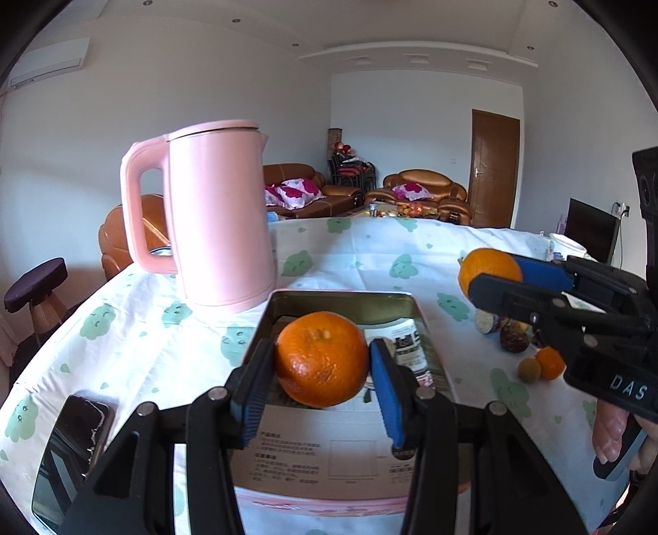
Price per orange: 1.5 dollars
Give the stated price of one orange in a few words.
1.5 dollars
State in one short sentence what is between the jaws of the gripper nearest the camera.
An orange is between the gripper's jaws.
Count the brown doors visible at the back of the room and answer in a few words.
One brown door
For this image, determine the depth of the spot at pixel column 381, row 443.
151 millimetres
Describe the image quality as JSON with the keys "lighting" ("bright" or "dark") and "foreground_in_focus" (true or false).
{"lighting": "bright", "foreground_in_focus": true}
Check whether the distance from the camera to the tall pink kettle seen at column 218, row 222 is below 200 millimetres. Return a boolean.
false
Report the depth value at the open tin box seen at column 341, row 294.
258 millimetres
